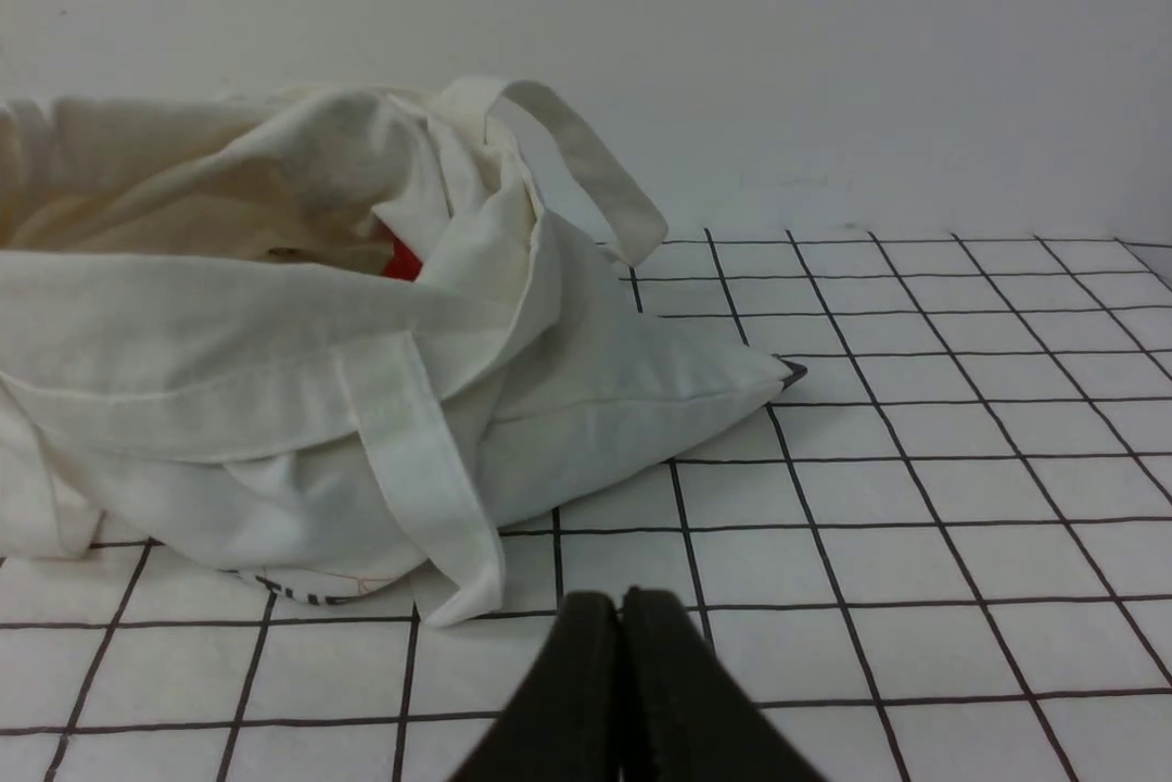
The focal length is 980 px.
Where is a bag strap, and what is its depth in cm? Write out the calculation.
Position in the image: (425, 479)
Edge pixels: (376, 337), (475, 615)
Apparent span = √((475 - 376)² + (615 - 337)²) = 295 px
Physical span ≈ 9.5 cm
Depth = focal length × physical span / apparent span = 980 × 9.5 / 295 = 31.6 cm
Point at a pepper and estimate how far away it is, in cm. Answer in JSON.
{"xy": [402, 262], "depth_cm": 38.6}
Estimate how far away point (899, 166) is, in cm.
53.2
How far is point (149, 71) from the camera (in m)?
0.492
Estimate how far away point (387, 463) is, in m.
0.291
